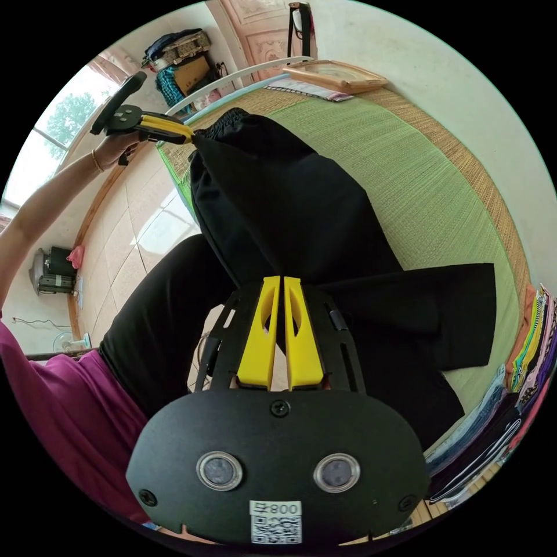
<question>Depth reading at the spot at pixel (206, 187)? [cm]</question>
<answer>34</answer>
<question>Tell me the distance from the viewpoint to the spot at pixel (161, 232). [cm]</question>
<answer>118</answer>
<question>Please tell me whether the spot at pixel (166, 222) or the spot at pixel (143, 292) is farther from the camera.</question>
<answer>spot at pixel (166, 222)</answer>
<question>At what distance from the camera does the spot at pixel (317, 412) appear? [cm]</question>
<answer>4</answer>
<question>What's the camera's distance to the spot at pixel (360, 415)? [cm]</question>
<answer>4</answer>
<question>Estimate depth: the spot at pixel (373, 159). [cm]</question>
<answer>31</answer>
